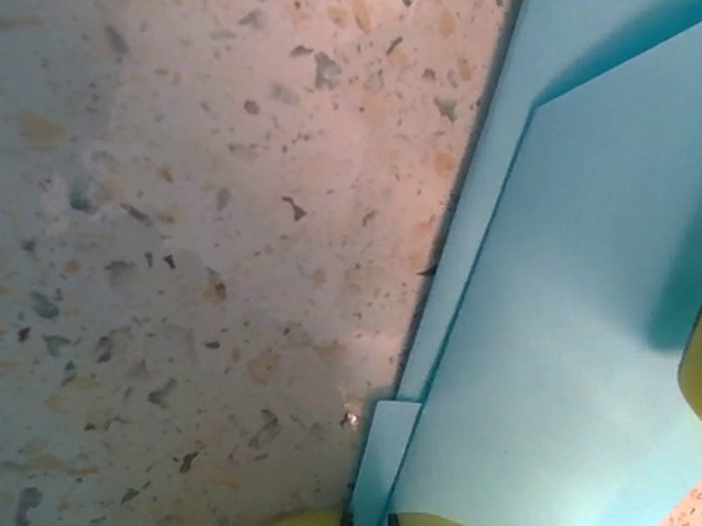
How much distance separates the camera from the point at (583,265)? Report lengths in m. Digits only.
0.101
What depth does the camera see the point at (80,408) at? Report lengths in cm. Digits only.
6.9
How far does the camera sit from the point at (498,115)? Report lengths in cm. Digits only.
8.5
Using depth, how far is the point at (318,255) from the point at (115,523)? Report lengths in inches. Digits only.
1.5
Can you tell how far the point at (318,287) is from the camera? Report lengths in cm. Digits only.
7.9
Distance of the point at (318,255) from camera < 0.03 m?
no
